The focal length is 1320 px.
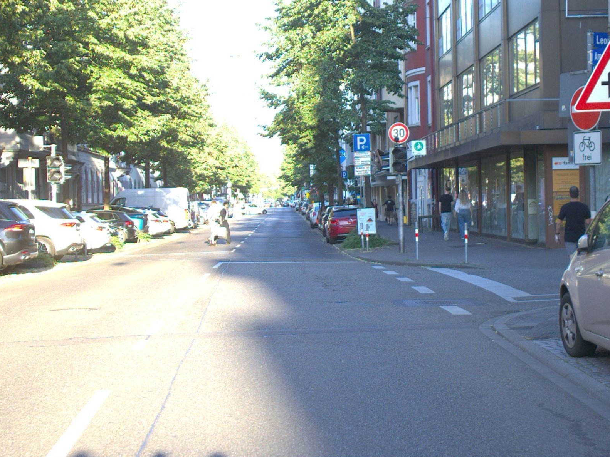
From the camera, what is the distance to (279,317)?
16.9 meters

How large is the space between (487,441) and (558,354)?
4626 mm

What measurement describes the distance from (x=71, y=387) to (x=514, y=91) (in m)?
33.4

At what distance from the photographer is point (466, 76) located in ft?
173

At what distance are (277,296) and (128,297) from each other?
92.6 inches

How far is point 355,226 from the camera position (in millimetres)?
51827

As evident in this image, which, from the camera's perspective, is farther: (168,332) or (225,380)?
(168,332)

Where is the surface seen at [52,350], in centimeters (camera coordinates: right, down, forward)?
(-258, 124, 1347)

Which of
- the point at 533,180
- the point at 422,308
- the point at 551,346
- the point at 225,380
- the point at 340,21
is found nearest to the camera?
the point at 225,380

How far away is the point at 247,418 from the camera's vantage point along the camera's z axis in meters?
9.19

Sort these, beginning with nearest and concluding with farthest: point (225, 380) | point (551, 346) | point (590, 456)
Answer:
point (590, 456) < point (225, 380) < point (551, 346)

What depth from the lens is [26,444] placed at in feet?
26.9

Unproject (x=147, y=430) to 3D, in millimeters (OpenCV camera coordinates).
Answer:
(-1039, 1322, 8699)

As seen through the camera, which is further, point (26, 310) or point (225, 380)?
point (26, 310)

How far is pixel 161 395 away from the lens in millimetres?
10234

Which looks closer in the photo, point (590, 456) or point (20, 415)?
point (590, 456)

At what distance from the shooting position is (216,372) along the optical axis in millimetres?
11631

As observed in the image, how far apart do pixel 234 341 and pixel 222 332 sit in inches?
41.7

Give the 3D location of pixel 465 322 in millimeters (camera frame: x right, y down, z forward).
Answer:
(1961, 1144, 16174)

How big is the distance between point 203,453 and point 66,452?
83cm

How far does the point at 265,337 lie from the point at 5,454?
22.8 feet

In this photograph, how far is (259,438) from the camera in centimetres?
841

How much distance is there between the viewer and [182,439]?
8.35 m
